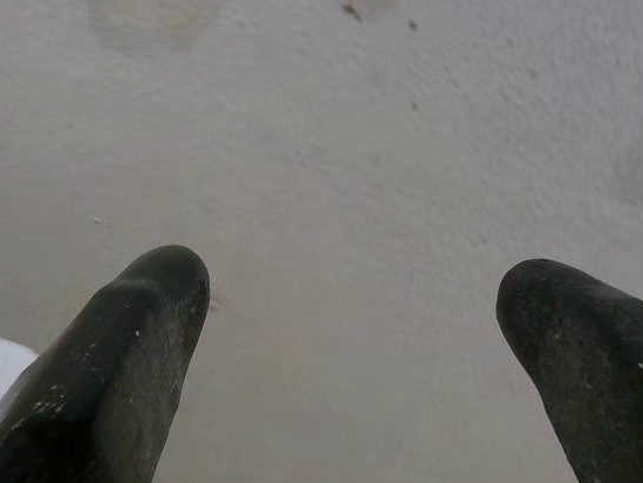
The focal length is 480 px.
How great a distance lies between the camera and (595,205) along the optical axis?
207 millimetres

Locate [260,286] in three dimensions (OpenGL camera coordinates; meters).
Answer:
(-0.035, -0.026, -0.280)

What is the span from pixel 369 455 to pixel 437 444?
0.160ft

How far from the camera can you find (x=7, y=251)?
328 mm

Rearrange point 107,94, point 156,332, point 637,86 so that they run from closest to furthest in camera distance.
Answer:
point 156,332 < point 637,86 < point 107,94

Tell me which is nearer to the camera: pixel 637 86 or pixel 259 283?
pixel 637 86

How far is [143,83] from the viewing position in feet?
0.789

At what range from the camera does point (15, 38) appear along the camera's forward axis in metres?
0.248

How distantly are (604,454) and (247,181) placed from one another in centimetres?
20.7

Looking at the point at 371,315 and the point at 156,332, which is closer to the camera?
the point at 156,332

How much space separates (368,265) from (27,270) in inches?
9.54

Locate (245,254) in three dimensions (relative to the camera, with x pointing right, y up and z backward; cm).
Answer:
(-4.3, -0.8, -27.3)

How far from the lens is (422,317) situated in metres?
0.259

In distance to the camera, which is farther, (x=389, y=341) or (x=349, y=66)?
(x=389, y=341)

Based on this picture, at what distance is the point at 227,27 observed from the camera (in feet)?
0.709

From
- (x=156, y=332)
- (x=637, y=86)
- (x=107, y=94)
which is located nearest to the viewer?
(x=156, y=332)

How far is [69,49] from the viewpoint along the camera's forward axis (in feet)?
0.796

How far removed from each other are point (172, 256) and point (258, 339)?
21.2 centimetres

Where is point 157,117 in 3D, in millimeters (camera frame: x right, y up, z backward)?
(-85, 64, -247)

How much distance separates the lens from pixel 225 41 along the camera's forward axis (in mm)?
219

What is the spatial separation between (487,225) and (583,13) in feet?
0.311

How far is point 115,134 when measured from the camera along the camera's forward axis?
25.9 cm

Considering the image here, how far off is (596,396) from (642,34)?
164 millimetres
